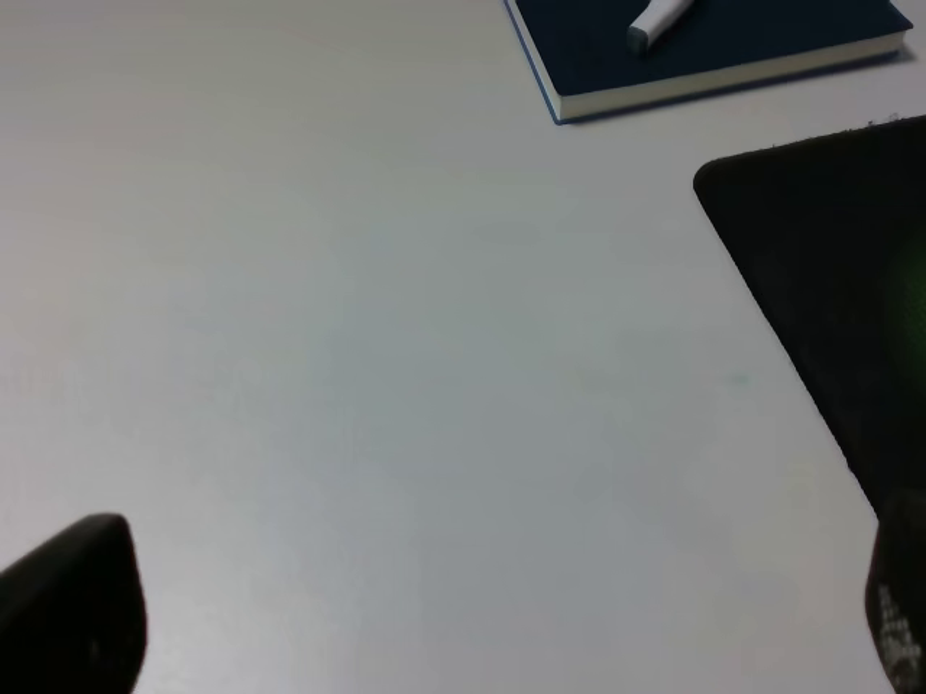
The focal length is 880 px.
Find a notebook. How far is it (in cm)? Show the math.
Position in the image: (724, 51)
Edge pixels: (528, 62), (865, 62)
Apparent size = 865 - 528 = 337 px
Physical size: about 20.0 cm
Depth = focal length * physical size / apparent size = 880 * 20.0 / 337 = 52.2 cm
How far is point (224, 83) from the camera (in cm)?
52.7
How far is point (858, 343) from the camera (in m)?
0.416
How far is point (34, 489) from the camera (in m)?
0.391
